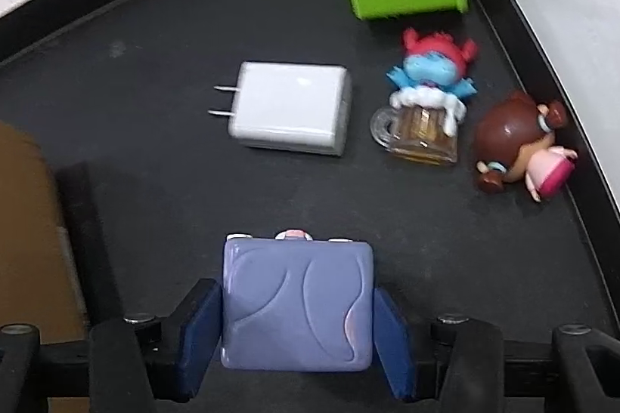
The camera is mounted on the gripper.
Query: Moving sideways at a steady speed, the black tray at pixel (615, 234) would exit the picture slowest by heading which way, right or left?
Result: left
Query: If the white charger were perfectly sharp in this shot, would any blur on the purple cube toy come from it being in front of the focus or behind the focus?
Result: in front of the focus
Query: Viewed upside down, would the purple cube toy look lower in the photo than the white charger?
Result: no
Query: If they were exactly equal in size, which would fill more of the frame: the purple cube toy or the white charger?
Result: the purple cube toy
